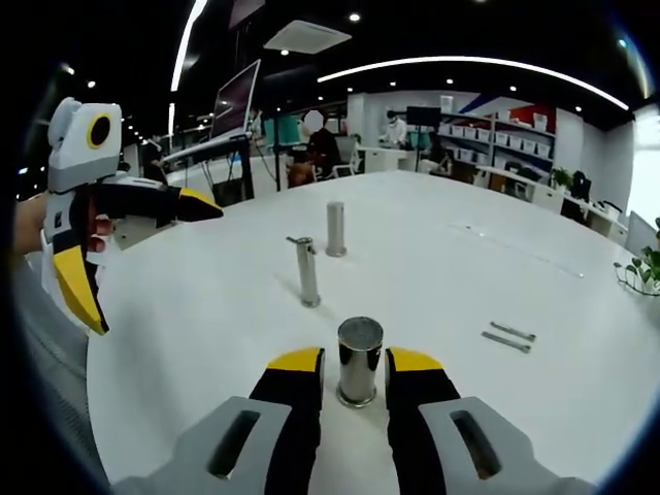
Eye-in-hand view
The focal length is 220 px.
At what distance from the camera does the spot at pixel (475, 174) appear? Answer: 4.135 m
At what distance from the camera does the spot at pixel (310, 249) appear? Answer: 0.166 m
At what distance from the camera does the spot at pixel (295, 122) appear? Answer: 1.542 m
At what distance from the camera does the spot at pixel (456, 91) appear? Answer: 3.848 m
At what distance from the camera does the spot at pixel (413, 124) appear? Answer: 3.375 m
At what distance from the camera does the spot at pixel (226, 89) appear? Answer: 0.551 m
